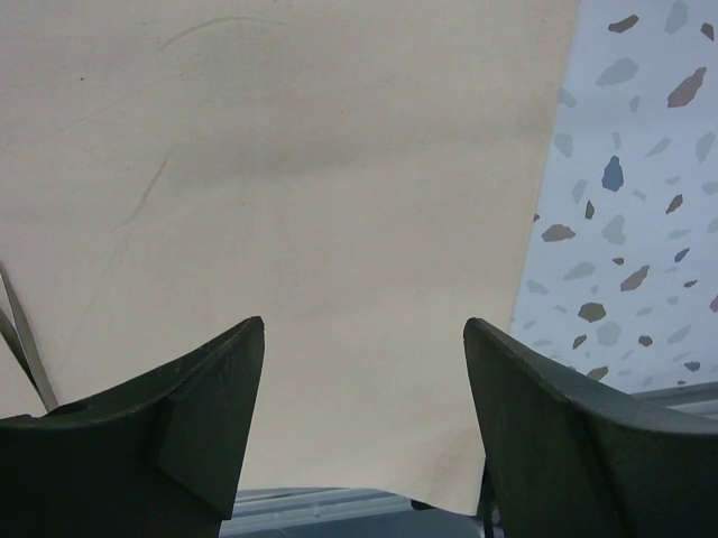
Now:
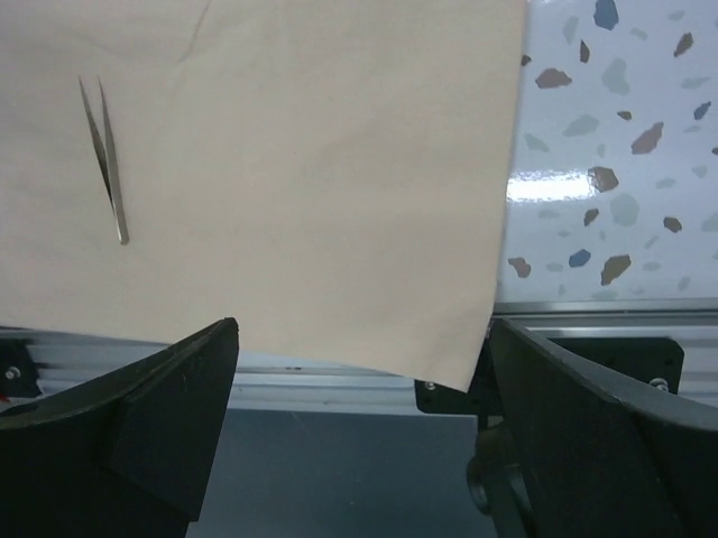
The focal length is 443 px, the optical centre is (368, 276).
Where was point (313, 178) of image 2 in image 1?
[301, 334]
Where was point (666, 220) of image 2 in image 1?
[641, 338]
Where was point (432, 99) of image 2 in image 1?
[437, 255]
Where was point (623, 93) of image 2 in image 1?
[619, 243]
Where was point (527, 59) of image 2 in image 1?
[536, 217]
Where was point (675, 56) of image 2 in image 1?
[667, 213]
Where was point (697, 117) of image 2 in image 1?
[677, 260]
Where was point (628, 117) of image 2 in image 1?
[621, 262]
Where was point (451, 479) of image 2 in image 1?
out of view
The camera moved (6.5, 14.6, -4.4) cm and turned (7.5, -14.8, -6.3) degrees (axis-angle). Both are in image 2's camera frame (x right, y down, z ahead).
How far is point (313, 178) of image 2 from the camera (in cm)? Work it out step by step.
Same point in image 1: (301, 334)
Lens distortion: small
Corrected for the turn = (301, 334) rotated by (-7.5, 14.8, 6.3) degrees = (406, 392)
Shift in y = 392 - 178 = 214 px
Pixels from centre = 392 - 276 = 116 px
Depth = (focal length · move down - pixels from centre · move ahead) / shift = (443 · 14.6 - 116 · (-4.4)) / 214 = (6467.8 - (-510.4)) / 214 = 6978.2 / 214 = 32.6 cm
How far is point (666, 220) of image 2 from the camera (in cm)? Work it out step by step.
Same point in image 1: (641, 338)
Lens distortion: small
Corrected for the turn = (641, 338) rotated by (-7.5, 14.8, 6.3) degrees = (834, 467)
Shift in y = 467 - 220 = 247 px
Pixels from centre = 467 - 276 = 191 px
Depth = (focal length · move down - pixels from centre · move ahead) / shift = (443 · 14.6 - 191 · (-4.4)) / 247 = (6467.8 - (-840.4)) / 247 = 7308.2 / 247 = 29.6 cm
